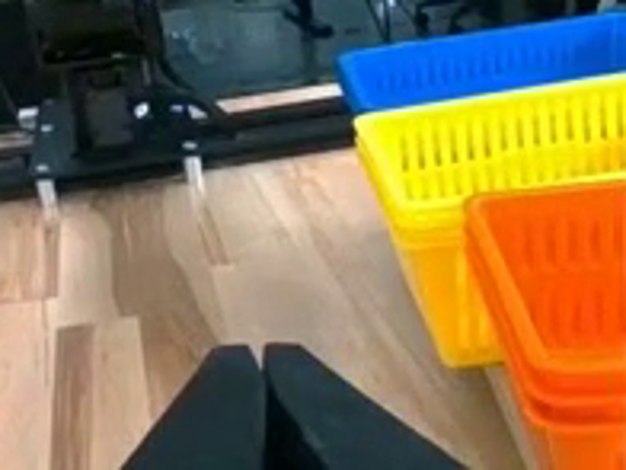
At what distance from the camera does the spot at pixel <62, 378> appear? about 0.493 metres
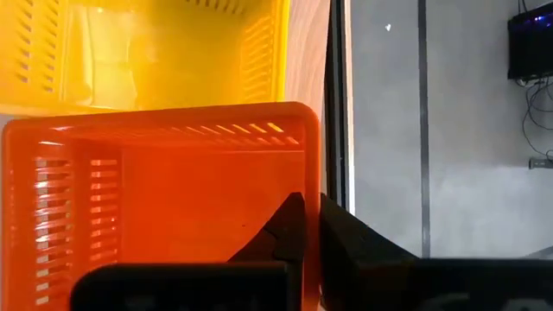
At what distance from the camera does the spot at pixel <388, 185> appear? about 1.562 metres
